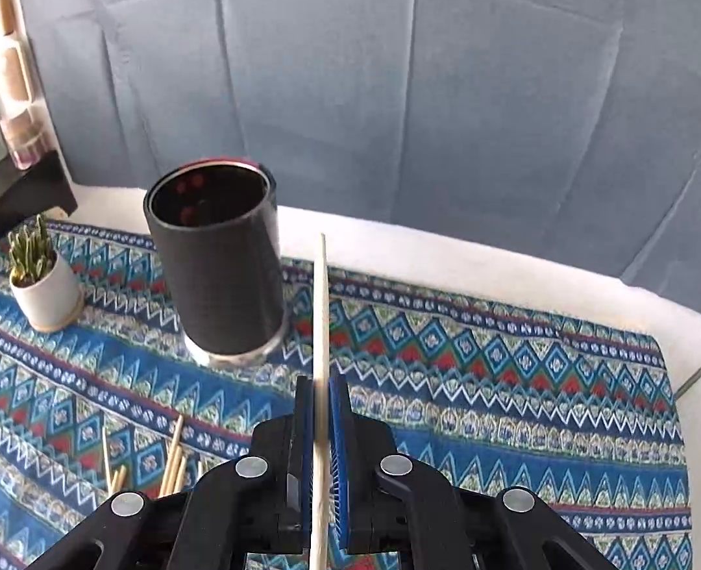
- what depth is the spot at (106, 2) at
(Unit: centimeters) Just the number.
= 34.4
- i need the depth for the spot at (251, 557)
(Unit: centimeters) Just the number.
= 24.7
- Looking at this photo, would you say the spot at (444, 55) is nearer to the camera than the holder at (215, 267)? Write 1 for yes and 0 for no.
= 0
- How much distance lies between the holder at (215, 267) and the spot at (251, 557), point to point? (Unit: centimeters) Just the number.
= 22.8
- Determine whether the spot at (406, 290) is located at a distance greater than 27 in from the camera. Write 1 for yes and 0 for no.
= 0
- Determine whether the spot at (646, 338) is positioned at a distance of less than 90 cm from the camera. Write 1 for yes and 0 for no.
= 1
